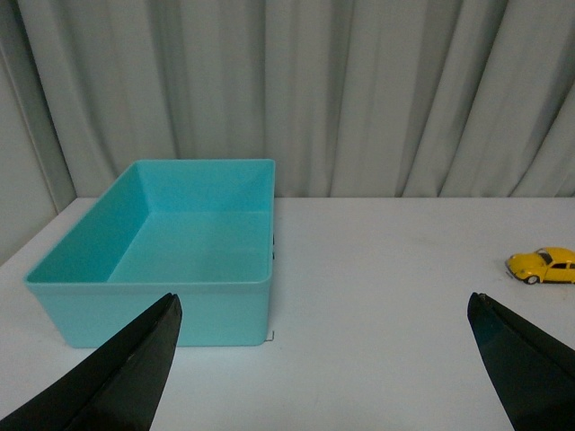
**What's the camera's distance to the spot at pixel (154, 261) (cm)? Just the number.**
52.2

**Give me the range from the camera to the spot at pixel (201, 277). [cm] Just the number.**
49.5

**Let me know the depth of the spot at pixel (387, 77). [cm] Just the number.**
56.6

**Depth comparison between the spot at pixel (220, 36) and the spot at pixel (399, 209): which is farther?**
spot at pixel (399, 209)

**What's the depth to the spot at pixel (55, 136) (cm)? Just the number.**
60.9

